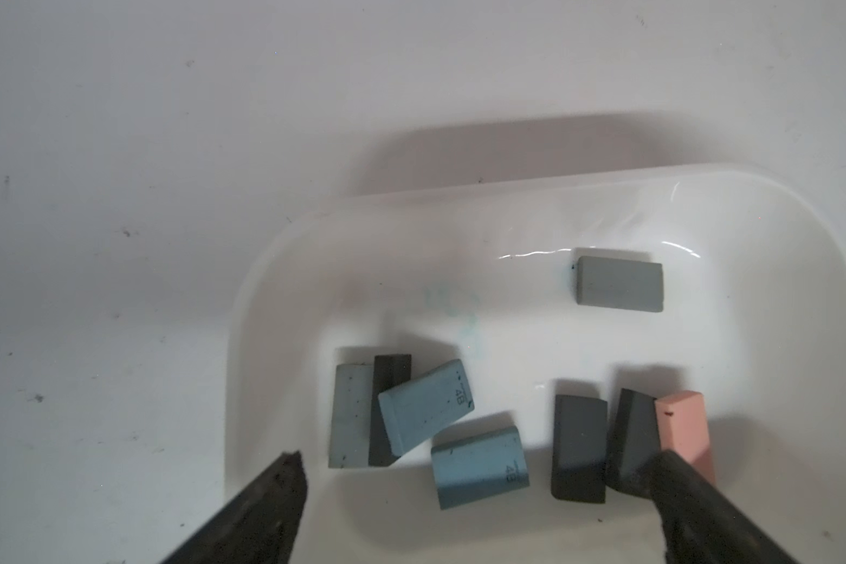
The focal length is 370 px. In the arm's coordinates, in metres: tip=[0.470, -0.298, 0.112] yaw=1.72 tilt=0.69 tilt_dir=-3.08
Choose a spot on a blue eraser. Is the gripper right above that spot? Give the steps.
Blue eraser: pixel (480, 468)
Going straight down, the gripper lands at: (460, 412)
Error right in the image ≈ 0.010 m
Error up in the image ≈ -0.023 m
Image right, in the arm's axes = (cos(yaw), sin(yaw)) = (cos(1.72), sin(1.72)) = (-0.149, 0.989)
Image up, in the arm's axes = (-sin(yaw), cos(yaw)) = (-0.989, -0.149)
Move = error right × image right + error up × image up = 0.010 × (-0.149, 0.989) + (-0.023) × (-0.989, -0.149) = (0.021, 0.013) m
New position = tip + move = (0.470, -0.298) + (0.021, 0.013) = (0.491, -0.285) m
Distance to move = √(0.021² + 0.013²) = 0.025 m
Lined up (within 0.02 m)? 0.025 ≥ 0.02, so no
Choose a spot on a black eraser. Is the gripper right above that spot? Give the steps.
Black eraser: pixel (581, 414)
Going straight down, the gripper lands at: (460, 412)
Error right in the image ≈ 0.061 m
Error up in the image ≈ -0.001 m
Image right, in the arm's axes = (cos(yaw), sin(yaw)) = (cos(1.72), sin(1.72)) = (-0.149, 0.989)
Image up, in the arm's axes = (-sin(yaw), cos(yaw)) = (-0.989, -0.149)
Move = error right × image right + error up × image up = 0.061 × (-0.149, 0.989) + (-0.001) × (-0.989, -0.149) = (-0.008, 0.060) m
New position = tip + move = (0.470, -0.298) + (-0.008, 0.060) = (0.462, -0.238) m
Distance to move = √((-0.008)² + 0.060²) = 0.061 m
Lined up (within 0.02 m)? 0.061 ≥ 0.02, so no
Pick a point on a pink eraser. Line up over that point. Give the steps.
Pink eraser: pixel (682, 407)
Going straight down, the gripper lands at: (460, 412)
Error right in the image ≈ 0.107 m
Error up in the image ≈ 0.002 m
Image right, in the arm's axes = (cos(yaw), sin(yaw)) = (cos(1.72), sin(1.72)) = (-0.149, 0.989)
Image up, in the arm's axes = (-sin(yaw), cos(yaw)) = (-0.989, -0.149)
Move = error right × image right + error up × image up = 0.107 × (-0.149, 0.989) + 0.002 × (-0.989, -0.149) = (-0.018, 0.106) m
New position = tip + move = (0.470, -0.298) + (-0.018, 0.106) = (0.452, -0.192) m
Distance to move = √((-0.018)² + 0.106²) = 0.108 m
Already lined up (within 0.02 m)? 0.108 ≥ 0.02, so no
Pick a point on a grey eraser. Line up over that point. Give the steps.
Grey eraser: pixel (613, 283)
Going straight down, the gripper lands at: (460, 412)
Error right in the image ≈ 0.082 m
Error up in the image ≈ 0.060 m
Image right, in the arm's axes = (cos(yaw), sin(yaw)) = (cos(1.72), sin(1.72)) = (-0.149, 0.989)
Image up, in the arm's axes = (-sin(yaw), cos(yaw)) = (-0.989, -0.149)
Move = error right × image right + error up × image up = 0.082 × (-0.149, 0.989) + 0.060 × (-0.989, -0.149) = (-0.072, 0.072) m
New position = tip + move = (0.470, -0.298) + (-0.072, 0.072) = (0.398, -0.226) m
Distance to move = √((-0.072)² + 0.072²) = 0.102 m
Already lined up (within 0.02 m)? 0.102 ≥ 0.02, so no
